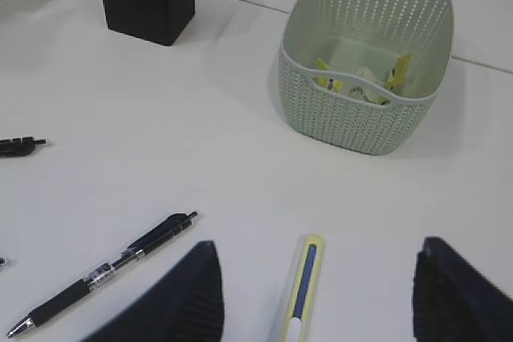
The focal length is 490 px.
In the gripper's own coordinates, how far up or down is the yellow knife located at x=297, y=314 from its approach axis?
0.181 m down
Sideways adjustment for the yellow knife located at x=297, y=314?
0.010 m left
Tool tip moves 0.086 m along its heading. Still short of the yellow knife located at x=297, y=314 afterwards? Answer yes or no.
yes
